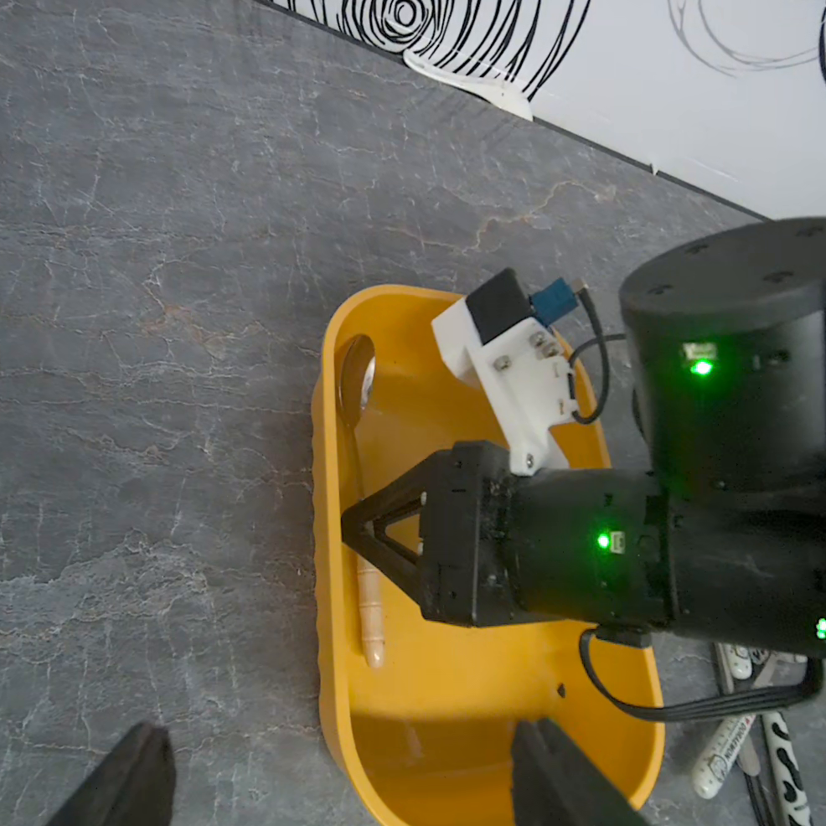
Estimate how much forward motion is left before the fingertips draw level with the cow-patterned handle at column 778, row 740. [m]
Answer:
0.169 m
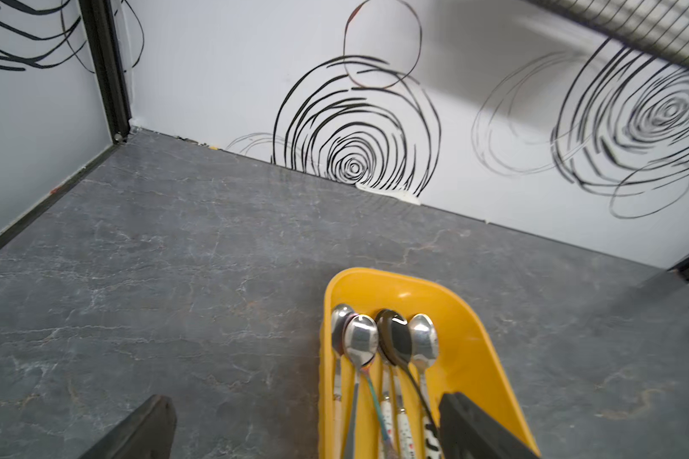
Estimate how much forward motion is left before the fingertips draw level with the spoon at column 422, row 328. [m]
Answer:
0.179 m
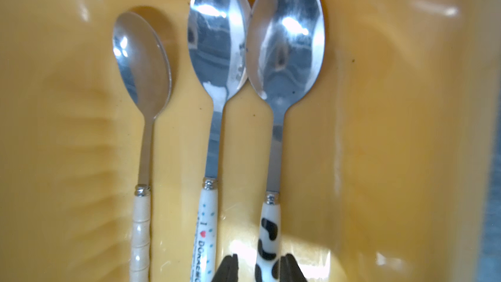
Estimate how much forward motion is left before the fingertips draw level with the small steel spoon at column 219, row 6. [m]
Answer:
0.047 m
